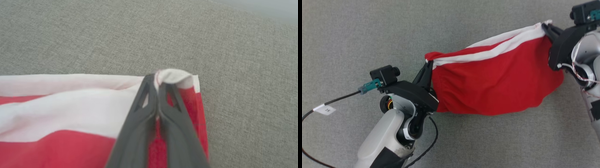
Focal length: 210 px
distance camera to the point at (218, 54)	19.5 cm
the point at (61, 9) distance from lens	22.5 cm
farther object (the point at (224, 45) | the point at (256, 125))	the point at (224, 45)
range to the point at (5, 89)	18.5 cm
